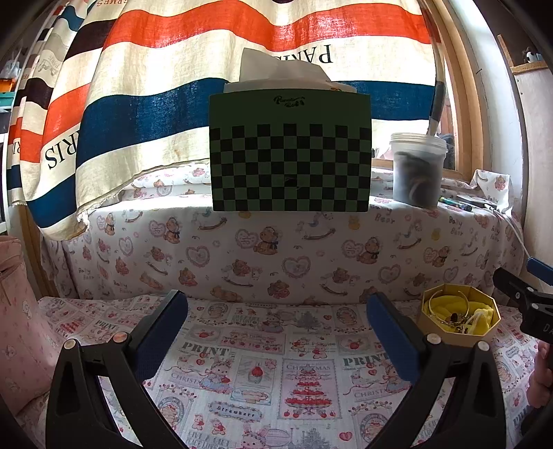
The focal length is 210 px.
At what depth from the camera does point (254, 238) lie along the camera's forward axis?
0.26 metres

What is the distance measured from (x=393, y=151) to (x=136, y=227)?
398mm

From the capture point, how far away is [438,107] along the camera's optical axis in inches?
7.81

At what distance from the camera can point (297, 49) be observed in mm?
262

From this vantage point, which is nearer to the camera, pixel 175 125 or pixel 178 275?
pixel 175 125

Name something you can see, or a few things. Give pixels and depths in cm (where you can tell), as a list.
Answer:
- box [458,316]
- striped curtain [207,69]: 19.5 cm

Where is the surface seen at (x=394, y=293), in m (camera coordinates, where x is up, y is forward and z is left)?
(-0.094, 0.271, -0.177)

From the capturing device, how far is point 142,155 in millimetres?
217

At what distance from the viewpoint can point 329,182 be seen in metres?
0.21

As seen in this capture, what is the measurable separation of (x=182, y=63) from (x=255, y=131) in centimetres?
14.6

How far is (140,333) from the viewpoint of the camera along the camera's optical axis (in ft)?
0.21

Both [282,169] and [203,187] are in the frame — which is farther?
[203,187]

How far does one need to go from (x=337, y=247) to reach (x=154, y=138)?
272 mm

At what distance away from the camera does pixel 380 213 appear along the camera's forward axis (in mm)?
239

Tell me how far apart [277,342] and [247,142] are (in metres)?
0.22

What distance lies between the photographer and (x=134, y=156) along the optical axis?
20.4 cm

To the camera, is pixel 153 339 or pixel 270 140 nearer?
pixel 153 339

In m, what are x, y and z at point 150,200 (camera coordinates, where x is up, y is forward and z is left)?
(0.051, 0.314, 0.211)
